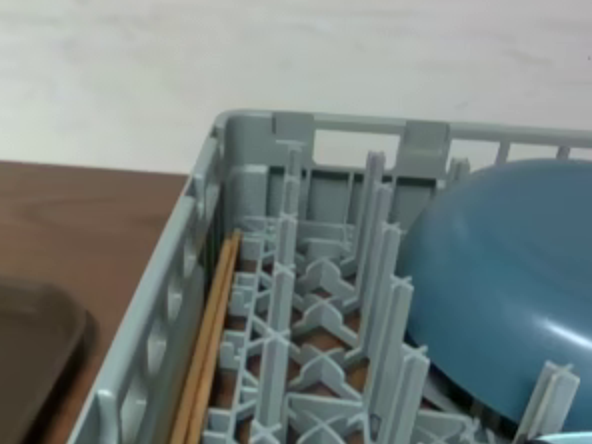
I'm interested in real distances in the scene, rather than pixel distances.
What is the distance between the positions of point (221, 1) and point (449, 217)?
0.301 metres

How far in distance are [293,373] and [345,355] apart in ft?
0.100

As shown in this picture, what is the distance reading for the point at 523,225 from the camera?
0.341m

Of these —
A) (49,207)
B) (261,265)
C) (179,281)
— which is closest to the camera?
(179,281)

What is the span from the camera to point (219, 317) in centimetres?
38.0

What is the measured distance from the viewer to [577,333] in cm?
28.7

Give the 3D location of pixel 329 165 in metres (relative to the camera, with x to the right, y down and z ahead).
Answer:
(0.022, -0.041, 0.488)

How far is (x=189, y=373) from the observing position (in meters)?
0.329

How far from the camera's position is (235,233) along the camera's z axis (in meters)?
0.466

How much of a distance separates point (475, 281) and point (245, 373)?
125 mm

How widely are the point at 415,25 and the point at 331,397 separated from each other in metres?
0.331

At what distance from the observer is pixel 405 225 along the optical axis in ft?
1.608

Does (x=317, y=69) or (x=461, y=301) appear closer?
(x=461, y=301)

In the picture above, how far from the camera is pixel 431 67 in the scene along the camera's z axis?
1.865ft

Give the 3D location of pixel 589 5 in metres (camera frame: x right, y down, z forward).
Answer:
(0.216, -0.163, 0.550)

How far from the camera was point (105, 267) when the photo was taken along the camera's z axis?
18.11 inches

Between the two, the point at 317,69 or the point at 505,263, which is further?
the point at 317,69

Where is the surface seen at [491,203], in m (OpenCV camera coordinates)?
(0.097, -0.009, 0.356)

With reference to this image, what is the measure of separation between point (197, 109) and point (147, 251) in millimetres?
161

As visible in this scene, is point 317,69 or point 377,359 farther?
point 317,69

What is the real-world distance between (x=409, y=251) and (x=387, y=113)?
25.2 cm

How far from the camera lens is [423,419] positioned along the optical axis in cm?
32.9

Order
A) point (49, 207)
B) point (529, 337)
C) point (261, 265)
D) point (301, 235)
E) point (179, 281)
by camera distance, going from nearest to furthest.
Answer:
point (529, 337) < point (179, 281) < point (261, 265) < point (301, 235) < point (49, 207)
